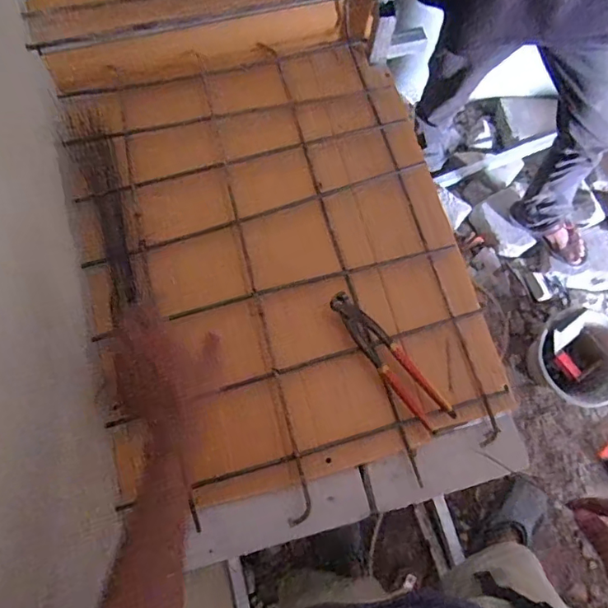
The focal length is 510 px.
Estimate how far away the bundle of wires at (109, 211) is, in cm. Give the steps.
Edge pixels: (77, 107), (134, 302)
True size: about 30.0 cm
Apparent size = sqrt((134 - 77)^2 + (302 - 107)^2) = 203 px
Distance = focal length * true size / apparent size = 510 * 30.0 / 203 = 75.4 cm
